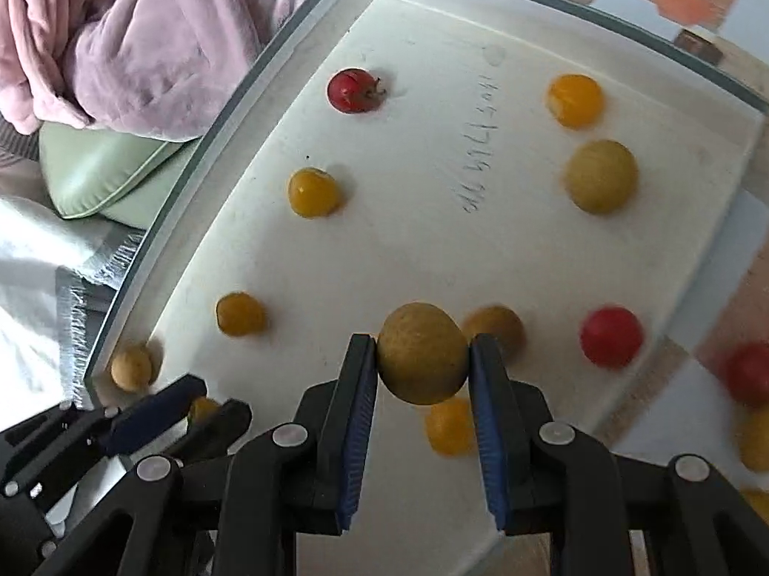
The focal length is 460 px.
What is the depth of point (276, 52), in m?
0.21
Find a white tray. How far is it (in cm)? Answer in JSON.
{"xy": [458, 215], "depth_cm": 18.1}
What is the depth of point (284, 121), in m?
0.23
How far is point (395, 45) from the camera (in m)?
0.22
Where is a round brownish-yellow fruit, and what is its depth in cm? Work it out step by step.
Position in the image: (421, 342)
Edge pixels: (422, 303), (422, 404)
Span in the image = 404 − 303 = 101 px
Physical span ≈ 2.6 cm
Distance from the camera = focal length × physical span / span in the image = 460 × 2.6 / 101 = 11.8 cm
